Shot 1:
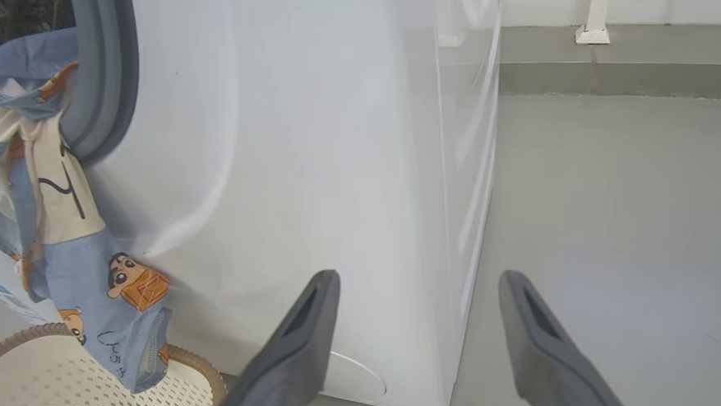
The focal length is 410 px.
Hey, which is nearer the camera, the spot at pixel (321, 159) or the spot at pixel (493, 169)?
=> the spot at pixel (321, 159)
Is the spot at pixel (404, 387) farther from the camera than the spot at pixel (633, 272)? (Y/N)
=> N
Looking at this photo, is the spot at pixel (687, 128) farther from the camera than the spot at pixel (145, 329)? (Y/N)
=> Y
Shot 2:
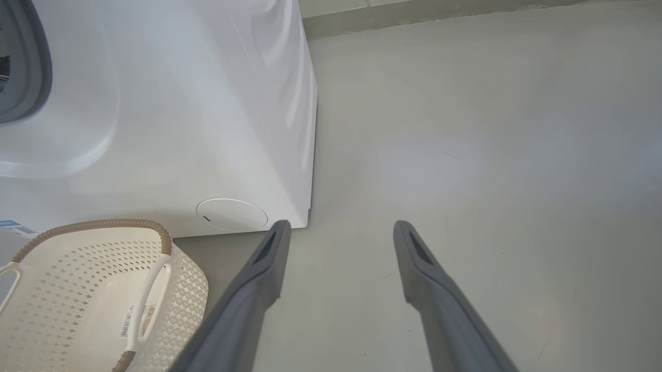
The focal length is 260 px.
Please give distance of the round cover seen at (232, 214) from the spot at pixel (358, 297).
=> ~23.1 cm
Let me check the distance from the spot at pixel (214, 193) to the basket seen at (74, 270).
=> ~32.0 cm
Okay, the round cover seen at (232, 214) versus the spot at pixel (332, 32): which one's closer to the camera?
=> the round cover seen at (232, 214)
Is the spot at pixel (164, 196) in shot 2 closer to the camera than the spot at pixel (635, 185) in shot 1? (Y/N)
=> Y
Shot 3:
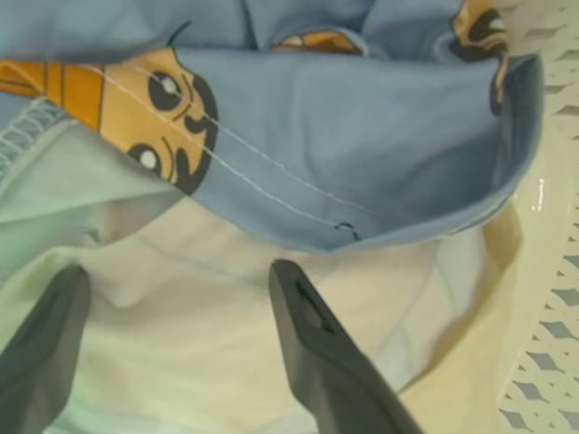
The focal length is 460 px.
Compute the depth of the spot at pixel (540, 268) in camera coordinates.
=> ~16.1 cm
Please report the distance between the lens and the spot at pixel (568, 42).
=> ~11.4 cm
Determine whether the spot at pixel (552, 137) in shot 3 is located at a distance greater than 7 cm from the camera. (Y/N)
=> Y
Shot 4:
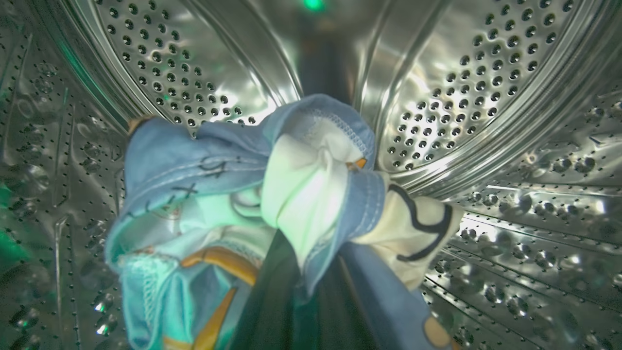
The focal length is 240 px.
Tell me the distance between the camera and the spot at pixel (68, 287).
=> ~17.3 cm
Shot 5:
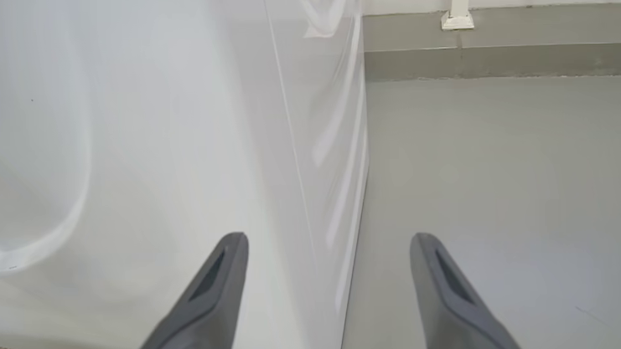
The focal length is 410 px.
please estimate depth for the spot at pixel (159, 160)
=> ~20.2 cm
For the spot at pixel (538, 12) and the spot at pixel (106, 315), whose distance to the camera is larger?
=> the spot at pixel (538, 12)
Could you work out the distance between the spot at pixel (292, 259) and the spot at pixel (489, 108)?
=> ~66.3 cm
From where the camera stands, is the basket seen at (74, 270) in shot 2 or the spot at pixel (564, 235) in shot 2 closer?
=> the spot at pixel (564, 235) in shot 2
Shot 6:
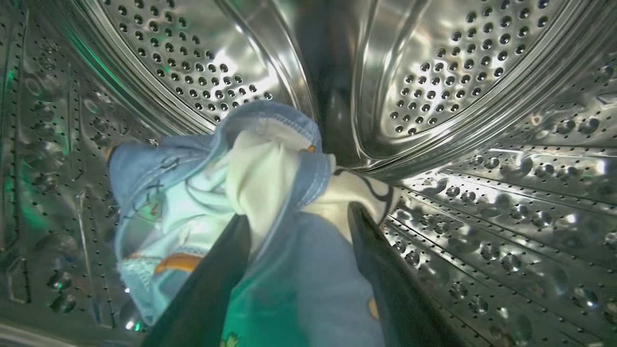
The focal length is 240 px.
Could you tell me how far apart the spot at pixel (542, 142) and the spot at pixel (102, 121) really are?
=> ~45.0 cm
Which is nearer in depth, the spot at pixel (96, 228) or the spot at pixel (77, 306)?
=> the spot at pixel (77, 306)
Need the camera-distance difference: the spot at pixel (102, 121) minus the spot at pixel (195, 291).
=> ~18.5 cm
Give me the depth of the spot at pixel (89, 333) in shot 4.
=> ~16.3 cm
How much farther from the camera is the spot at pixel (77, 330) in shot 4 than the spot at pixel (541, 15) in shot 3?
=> 5.3 cm
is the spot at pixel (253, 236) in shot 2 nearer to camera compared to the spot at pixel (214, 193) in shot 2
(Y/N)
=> N
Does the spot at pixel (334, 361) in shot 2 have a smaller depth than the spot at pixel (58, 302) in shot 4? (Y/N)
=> N
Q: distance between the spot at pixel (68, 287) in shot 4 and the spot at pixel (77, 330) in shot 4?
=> ~3.4 cm
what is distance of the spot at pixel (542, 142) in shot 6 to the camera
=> ~22.3 cm
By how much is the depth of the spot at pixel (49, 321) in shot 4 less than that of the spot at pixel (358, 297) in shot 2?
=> 22.9 cm
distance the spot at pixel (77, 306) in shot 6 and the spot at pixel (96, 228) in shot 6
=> ~6.7 cm
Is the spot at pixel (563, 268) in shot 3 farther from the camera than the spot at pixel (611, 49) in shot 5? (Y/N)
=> N
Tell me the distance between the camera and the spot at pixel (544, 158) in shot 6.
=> ~21.7 cm
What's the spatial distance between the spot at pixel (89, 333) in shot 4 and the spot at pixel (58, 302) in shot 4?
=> ~3.2 cm
